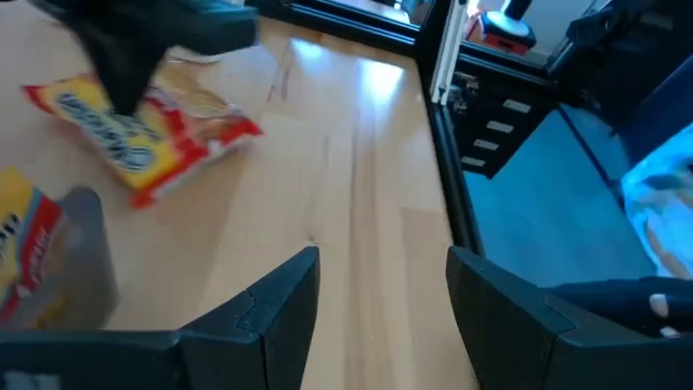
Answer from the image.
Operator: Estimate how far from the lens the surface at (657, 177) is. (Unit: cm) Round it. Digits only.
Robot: 183
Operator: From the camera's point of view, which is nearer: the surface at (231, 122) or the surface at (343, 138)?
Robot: surface at (231, 122)
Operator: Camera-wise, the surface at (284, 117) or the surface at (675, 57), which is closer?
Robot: surface at (284, 117)
